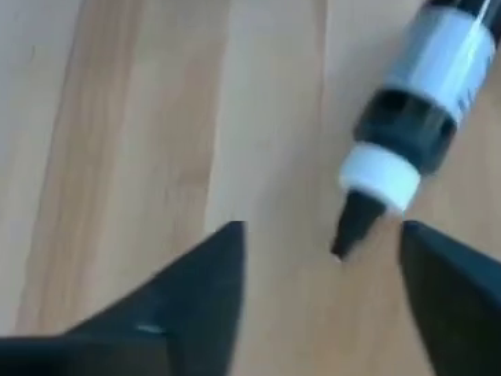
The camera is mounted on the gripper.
The dark food coloring bottle at pixel column 416, row 111 is the target. How far do I shift sideways and vertically to align in m? Return JSON. Use signs: + is left and up. Answer: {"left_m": -0.033, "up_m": 0.021}
If we only count the gripper's forward direction, how far is the dark food coloring bottle at pixel column 416, row 111 from the fingertips in m? Return JSON. Answer: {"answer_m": 0.055}
